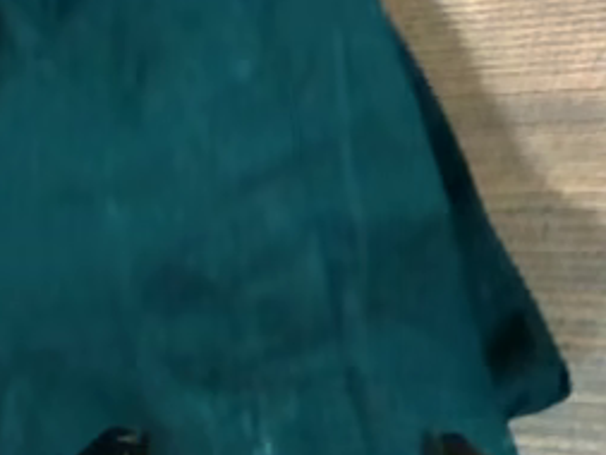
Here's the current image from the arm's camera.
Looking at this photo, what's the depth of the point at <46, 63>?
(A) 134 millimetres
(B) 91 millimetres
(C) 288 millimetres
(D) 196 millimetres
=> (D) 196 millimetres
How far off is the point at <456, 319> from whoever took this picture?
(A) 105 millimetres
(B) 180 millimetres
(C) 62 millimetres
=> (B) 180 millimetres
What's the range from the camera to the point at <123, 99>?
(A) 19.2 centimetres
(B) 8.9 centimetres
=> (A) 19.2 centimetres
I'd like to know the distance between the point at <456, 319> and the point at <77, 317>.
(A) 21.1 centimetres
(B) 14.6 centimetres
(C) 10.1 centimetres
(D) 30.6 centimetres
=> (C) 10.1 centimetres
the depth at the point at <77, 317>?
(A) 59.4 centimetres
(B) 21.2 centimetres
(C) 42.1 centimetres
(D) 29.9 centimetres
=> (B) 21.2 centimetres
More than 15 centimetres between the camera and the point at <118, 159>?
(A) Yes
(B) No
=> (A) Yes
